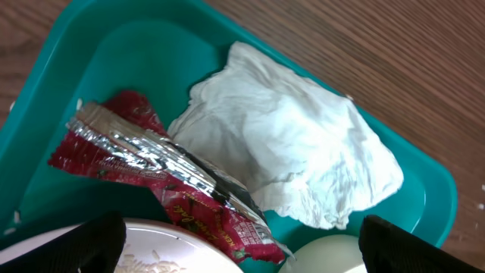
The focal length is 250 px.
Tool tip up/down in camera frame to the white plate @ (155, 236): down
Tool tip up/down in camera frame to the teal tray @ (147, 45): up
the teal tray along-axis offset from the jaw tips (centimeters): 7.3
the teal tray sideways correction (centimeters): 5.2 left
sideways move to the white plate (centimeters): 5.0 left
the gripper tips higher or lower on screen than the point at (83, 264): higher
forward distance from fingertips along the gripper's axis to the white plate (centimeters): 3.1
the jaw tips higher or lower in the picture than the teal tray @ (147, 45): lower
